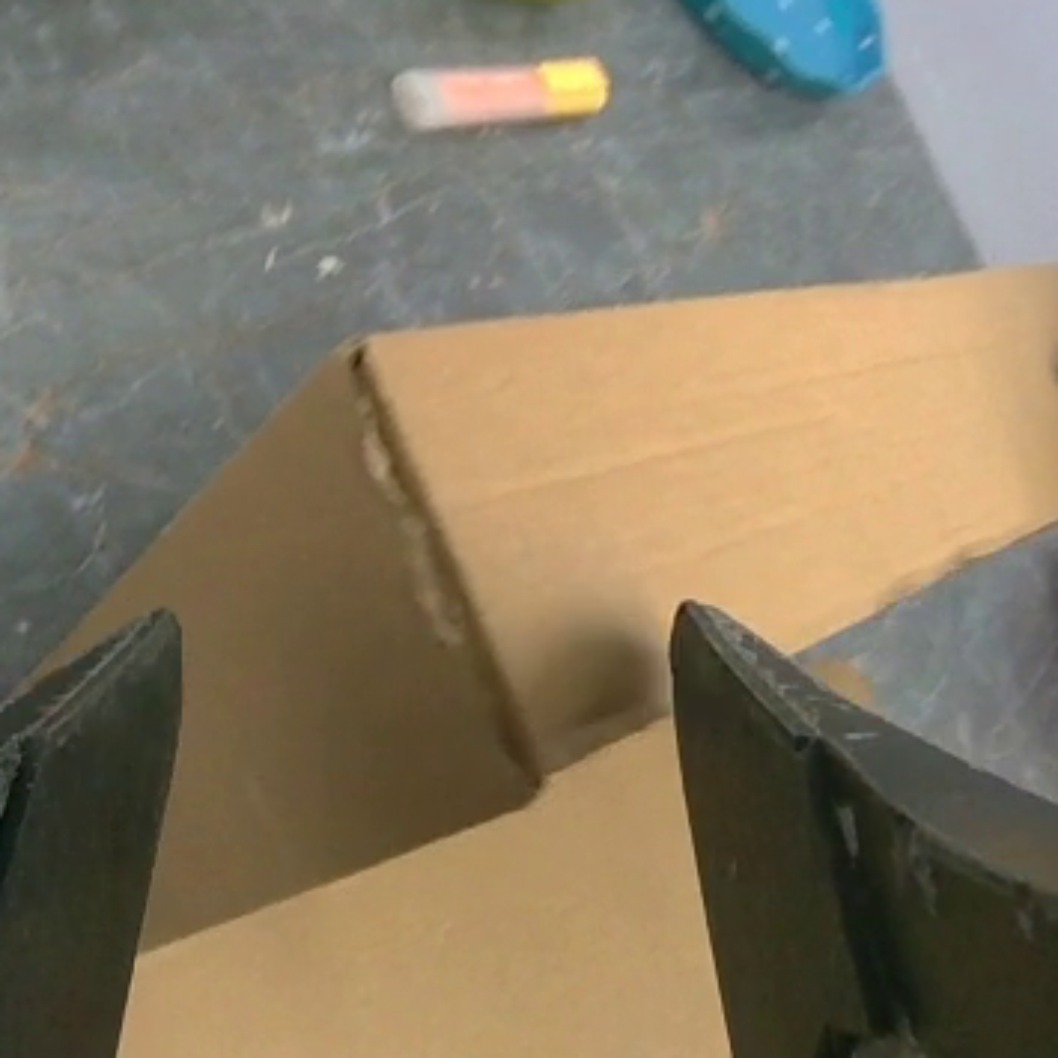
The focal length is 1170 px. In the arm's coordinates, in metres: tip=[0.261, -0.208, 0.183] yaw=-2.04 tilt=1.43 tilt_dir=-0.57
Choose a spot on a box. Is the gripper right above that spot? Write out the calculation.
Box: at (424, 979)
Going straight down, the gripper lands at: (424, 635)
Error right in the image ≈ 0.112 m
Error up in the image ≈ -0.016 m
Image right, in the arm's axes = (cos(yaw), sin(yaw)) = (cos(-2.04), sin(-2.04)) = (-0.452, -0.892)
Image up, in the arm's axes = (-sin(yaw), cos(yaw)) = (0.892, -0.452)
Move = error right × image right + error up × image up = 0.112 × (-0.452, -0.892) + (-0.016) × (0.892, -0.452) = (-0.065, -0.093) m
New position = tip + move = (0.261, -0.208) + (-0.065, -0.093) = (0.196, -0.301) m
Distance to move = √((-0.065)² + (-0.093)²) = 0.113 m
Lined up (within 0.02 m)? 0.113 ≥ 0.02, so no
